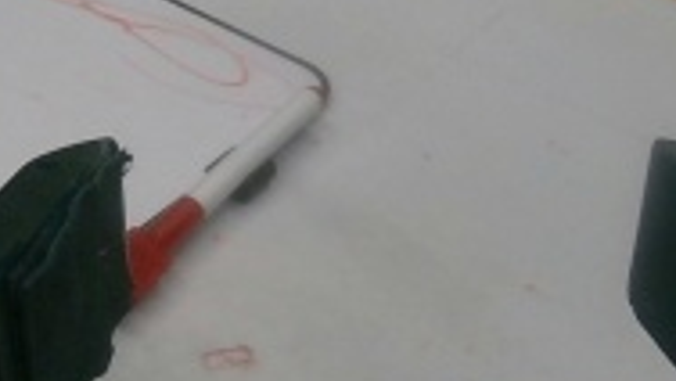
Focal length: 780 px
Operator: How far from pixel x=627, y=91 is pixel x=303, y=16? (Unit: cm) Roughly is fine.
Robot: 15 cm
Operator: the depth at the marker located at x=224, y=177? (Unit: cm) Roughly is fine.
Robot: 26 cm
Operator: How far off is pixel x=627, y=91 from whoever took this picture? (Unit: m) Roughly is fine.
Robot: 0.36 m
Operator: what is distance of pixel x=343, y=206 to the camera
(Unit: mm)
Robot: 269 mm
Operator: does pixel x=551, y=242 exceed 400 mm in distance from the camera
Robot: no
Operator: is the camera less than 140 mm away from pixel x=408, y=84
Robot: no
